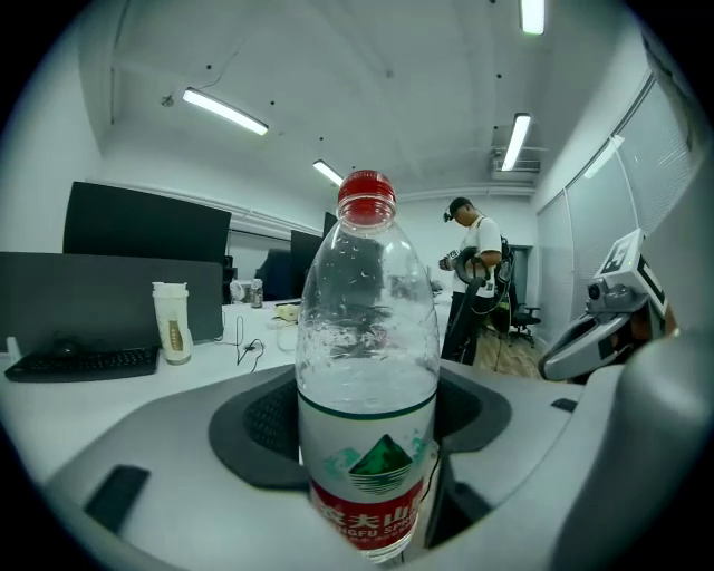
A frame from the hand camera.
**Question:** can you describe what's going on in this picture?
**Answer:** it's a fisheye view of a bright office with white walls, desks and long ceiling lights. a clear plastic drink container with a printed label is right in front of the camera. someone is standing in the background, holding some equipment.

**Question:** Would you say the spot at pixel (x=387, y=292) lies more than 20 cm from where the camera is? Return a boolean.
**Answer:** false

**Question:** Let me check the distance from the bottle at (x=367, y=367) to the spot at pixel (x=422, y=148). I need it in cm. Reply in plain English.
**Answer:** A straight line from the bottle at (x=367, y=367) to the spot at pixel (x=422, y=148) would be 364.6 cm long.

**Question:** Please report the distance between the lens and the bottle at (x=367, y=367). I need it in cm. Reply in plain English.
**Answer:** From the look of it, the bottle at (x=367, y=367) is 6.1 cm from the camera.

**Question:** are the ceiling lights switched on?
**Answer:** yep, they're on.

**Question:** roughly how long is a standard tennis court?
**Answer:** it's about 23.8 meters long, or 78 feet.

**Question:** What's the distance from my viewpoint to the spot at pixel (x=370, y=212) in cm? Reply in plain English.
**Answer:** The depth of the spot at pixel (x=370, y=212) is 9.0 cm.

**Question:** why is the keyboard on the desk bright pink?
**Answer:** it's not pink, the keyboard is black.

